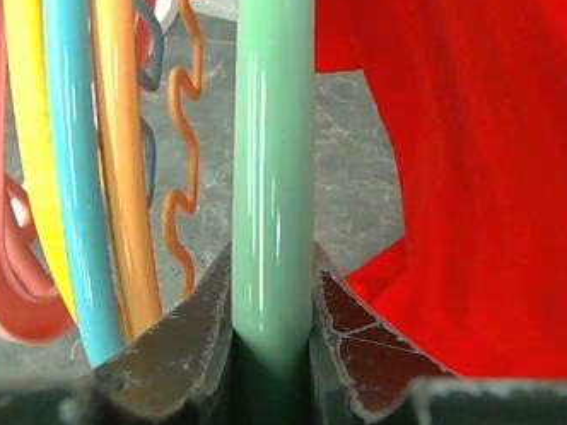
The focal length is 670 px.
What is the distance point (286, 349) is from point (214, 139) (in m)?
0.594

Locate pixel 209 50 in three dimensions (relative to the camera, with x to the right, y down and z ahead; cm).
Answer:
(-8.2, -17.9, 72.9)

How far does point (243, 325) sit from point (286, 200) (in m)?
0.019

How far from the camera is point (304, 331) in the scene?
97 millimetres

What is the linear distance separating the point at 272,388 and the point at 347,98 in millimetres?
591

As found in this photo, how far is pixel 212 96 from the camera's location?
2.298ft

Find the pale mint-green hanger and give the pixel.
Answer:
(275, 31)

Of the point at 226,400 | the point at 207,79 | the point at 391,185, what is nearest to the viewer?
the point at 226,400

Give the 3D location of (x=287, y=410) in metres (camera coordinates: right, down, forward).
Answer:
(0.001, 0.028, 0.094)

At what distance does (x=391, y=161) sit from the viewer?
626 millimetres

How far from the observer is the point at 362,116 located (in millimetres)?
652

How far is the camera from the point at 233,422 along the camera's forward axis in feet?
0.310

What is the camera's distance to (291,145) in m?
0.097

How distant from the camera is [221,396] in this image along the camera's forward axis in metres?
0.079

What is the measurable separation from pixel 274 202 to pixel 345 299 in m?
0.023

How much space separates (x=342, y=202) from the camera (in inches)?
24.35

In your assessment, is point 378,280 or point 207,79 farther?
point 207,79

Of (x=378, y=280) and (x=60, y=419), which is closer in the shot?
(x=60, y=419)
